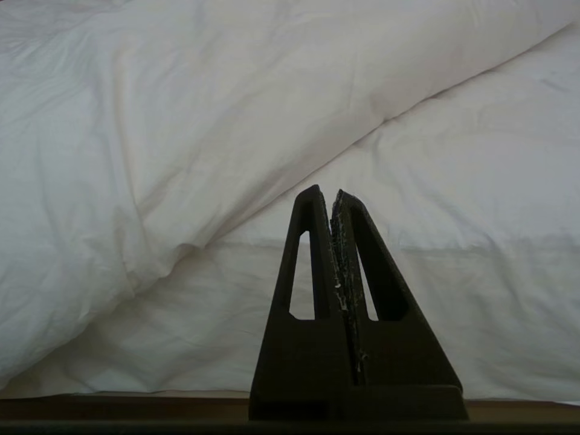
Query: What is the distance between the camera and the fitted sheet at (488, 182) (metres)? Roughly is fine. Digits only.
Result: 0.37
Query: Of the point at (483, 373) and the point at (96, 253), which sits deeper in the scene?
Result: point at (483, 373)
Query: In terms of distance from the camera, by what margin does the point at (75, 375) exceed the point at (560, 249) (metres)? Roughly is fine. Digits only.
Result: 0.12
Query: Distance between the fitted sheet at (488, 182) and the point at (295, 110) please
(Unit: metres) Roughly is fine. Digits only.
Result: 0.20
Query: Where along the depth axis is the point at (295, 110), counting from the camera (metres)? Roughly is fine. Digits only.
Result: 0.36
